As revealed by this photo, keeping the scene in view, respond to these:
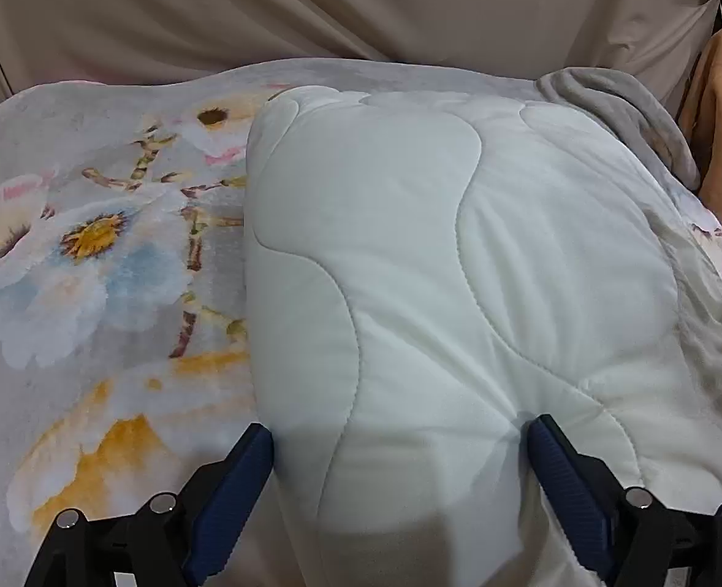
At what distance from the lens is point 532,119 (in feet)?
0.59

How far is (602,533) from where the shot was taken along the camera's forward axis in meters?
0.05

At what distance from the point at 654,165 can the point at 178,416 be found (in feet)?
2.31

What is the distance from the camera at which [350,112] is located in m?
0.17

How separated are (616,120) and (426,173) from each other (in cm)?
56.6

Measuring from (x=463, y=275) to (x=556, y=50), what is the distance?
27.24 inches

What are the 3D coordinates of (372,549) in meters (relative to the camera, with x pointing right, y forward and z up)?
(0.002, 0.087, -0.071)

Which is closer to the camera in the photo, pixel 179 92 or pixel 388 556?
pixel 388 556

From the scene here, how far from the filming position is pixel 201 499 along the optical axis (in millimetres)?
71

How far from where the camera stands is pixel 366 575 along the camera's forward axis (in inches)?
3.35

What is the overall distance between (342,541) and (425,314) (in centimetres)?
7.3

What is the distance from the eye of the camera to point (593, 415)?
0.10 meters

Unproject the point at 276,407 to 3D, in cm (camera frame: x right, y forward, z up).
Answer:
(-2.8, 11.7, -3.7)

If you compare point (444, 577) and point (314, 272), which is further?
point (314, 272)

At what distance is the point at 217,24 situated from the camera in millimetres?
405

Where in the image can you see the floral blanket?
[60, 265]

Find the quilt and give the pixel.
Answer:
(459, 303)

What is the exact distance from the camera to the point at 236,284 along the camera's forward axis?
246 mm

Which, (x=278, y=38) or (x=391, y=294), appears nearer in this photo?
(x=391, y=294)
